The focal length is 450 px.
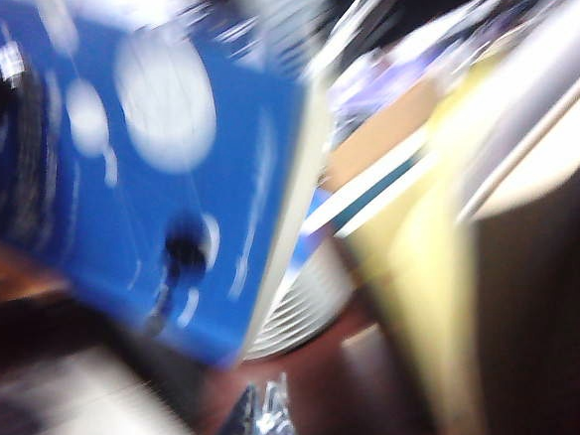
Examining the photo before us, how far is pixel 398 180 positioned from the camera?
0.308 m

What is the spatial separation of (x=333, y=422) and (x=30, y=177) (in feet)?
1.153

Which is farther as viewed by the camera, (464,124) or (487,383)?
(487,383)

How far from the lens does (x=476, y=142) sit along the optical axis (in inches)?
5.15

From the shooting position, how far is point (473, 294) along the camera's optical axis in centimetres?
15.9

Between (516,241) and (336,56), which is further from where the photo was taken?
(336,56)

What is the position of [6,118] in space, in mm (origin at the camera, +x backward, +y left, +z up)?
(-289, 178, 62)

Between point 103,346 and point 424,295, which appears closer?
point 424,295

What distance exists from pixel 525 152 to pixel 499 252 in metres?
0.042

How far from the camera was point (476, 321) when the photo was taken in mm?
173

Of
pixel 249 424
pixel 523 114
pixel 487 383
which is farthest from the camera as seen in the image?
pixel 487 383

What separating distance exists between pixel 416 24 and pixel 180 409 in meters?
0.838

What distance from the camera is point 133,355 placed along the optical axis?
0.578 meters

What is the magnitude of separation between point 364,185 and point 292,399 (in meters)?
0.300

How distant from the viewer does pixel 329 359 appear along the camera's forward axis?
20.74 inches

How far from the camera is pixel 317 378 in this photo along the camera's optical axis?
51.0 cm

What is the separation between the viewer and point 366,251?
0.320m

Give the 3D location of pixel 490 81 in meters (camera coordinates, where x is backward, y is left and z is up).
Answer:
(-0.146, -0.065, 0.044)

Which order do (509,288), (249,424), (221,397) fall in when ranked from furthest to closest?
(221,397) > (509,288) > (249,424)

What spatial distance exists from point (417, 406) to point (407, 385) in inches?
0.93

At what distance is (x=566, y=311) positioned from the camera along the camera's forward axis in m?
0.225

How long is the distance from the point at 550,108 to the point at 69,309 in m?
0.561

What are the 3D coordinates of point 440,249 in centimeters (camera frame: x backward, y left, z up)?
(-16.3, -5.5, -1.2)
